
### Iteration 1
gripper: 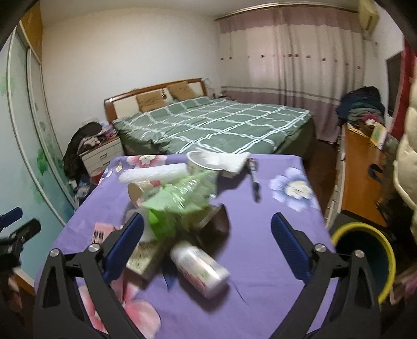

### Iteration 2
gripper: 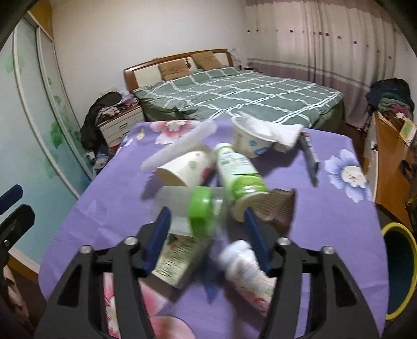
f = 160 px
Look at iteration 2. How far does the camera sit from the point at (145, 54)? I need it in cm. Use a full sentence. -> Measured from the camera, the point at (145, 54) is 173.4 centimetres away.

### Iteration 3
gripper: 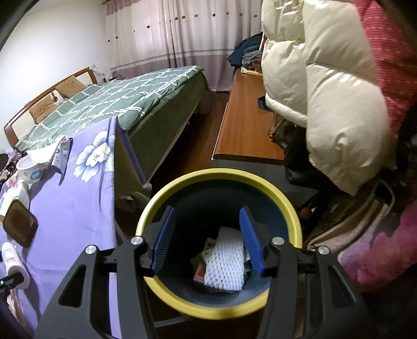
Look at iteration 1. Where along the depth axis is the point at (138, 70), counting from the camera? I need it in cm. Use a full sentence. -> The point at (138, 70) has a depth from the camera of 199.0 centimetres.
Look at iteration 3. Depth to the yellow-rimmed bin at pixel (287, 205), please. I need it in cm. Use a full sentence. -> From the look of it, the yellow-rimmed bin at pixel (287, 205) is 21.4 centimetres from the camera.

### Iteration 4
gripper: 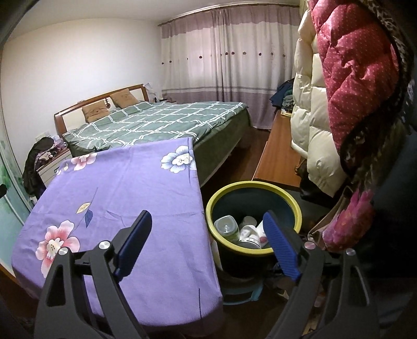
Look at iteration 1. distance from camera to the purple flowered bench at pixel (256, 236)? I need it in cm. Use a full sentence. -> From the lens, the purple flowered bench at pixel (256, 236) is about 25.2 centimetres away.
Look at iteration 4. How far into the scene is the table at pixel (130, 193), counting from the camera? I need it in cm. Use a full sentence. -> The image puts the table at pixel (130, 193) at a depth of 36.7 centimetres.
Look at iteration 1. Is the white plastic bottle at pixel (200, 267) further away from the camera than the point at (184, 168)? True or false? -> False
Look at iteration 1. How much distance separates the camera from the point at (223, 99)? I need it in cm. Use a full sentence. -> The estimated depth of the point at (223, 99) from the camera is 266.9 centimetres.
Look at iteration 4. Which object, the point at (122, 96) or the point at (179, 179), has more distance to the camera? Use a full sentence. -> From the camera's viewpoint, the farther of the point at (122, 96) and the point at (179, 179) is the point at (122, 96).
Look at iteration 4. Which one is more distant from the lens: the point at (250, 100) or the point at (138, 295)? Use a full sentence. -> Of the point at (250, 100) and the point at (138, 295), the one farther from the camera is the point at (250, 100).
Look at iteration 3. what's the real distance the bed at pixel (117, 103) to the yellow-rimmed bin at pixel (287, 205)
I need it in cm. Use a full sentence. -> The 3D distance between the bed at pixel (117, 103) and the yellow-rimmed bin at pixel (287, 205) comes to 122.8 centimetres.
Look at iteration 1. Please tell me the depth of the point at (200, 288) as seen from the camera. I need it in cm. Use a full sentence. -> Along the camera's viewing axis, the point at (200, 288) is 16.1 centimetres out.
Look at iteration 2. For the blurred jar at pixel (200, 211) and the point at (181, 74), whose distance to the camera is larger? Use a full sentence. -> Between the blurred jar at pixel (200, 211) and the point at (181, 74), the one lying at greater depth is the point at (181, 74).
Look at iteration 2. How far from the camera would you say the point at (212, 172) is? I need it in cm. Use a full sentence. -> The camera is separated from the point at (212, 172) by 29.5 centimetres.
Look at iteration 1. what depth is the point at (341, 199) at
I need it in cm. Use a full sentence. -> The camera's distance to the point at (341, 199) comes out to 48.9 centimetres.
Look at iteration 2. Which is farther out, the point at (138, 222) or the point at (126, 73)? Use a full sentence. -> Depth comparison of the point at (138, 222) and the point at (126, 73): the farther is the point at (126, 73).
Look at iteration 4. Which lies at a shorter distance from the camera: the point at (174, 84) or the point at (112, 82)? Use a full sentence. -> Looking at the point at (174, 84) and the point at (112, 82), the camera sits closer to the point at (112, 82).
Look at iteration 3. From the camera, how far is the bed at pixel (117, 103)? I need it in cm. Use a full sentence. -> The bed at pixel (117, 103) is at a depth of 98.5 centimetres.
